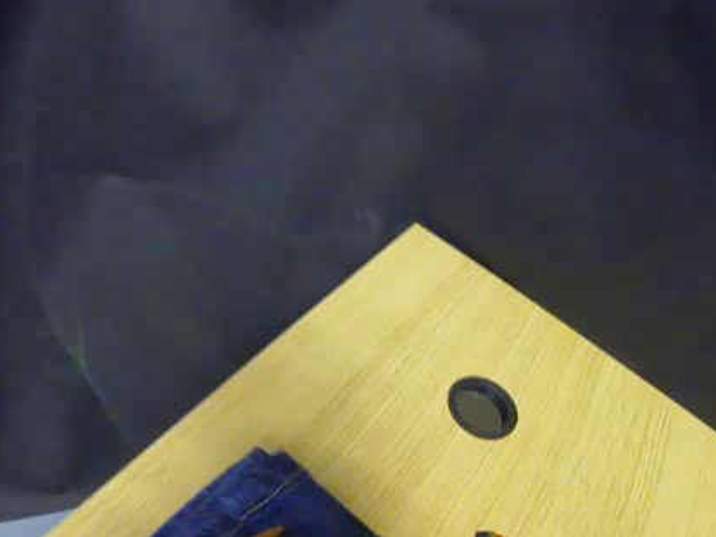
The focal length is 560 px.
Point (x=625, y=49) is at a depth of 33.9 cm.
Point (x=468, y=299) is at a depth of 51.8 cm.
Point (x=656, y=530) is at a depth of 36.7 cm.
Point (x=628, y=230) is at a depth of 42.3 cm.
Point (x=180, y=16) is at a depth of 46.3 cm.
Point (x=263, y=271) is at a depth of 63.6 cm.
